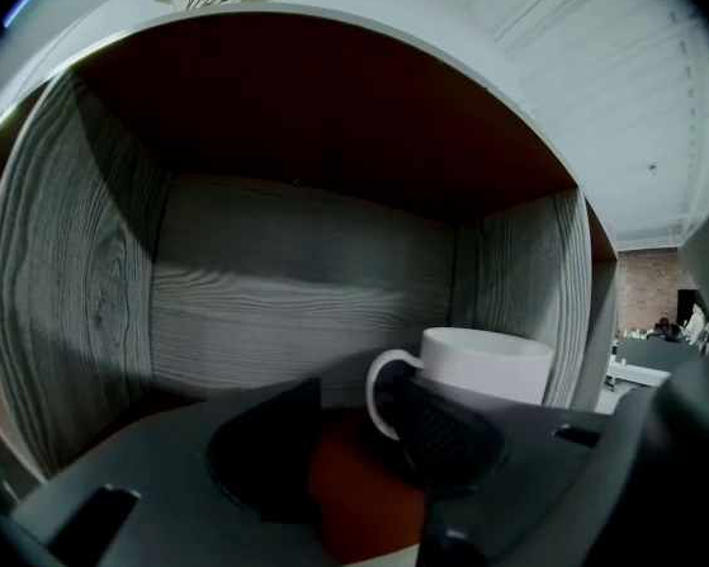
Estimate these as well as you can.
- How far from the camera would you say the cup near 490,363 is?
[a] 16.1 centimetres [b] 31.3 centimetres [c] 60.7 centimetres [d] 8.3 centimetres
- [d]
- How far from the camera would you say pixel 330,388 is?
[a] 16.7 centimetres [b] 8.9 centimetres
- [a]
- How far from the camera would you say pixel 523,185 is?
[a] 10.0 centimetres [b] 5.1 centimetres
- [a]
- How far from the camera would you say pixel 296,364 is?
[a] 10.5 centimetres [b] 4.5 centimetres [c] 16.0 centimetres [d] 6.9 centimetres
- [c]
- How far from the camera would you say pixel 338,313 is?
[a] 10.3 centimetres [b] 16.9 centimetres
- [b]
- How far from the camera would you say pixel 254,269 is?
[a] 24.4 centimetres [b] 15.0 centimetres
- [b]
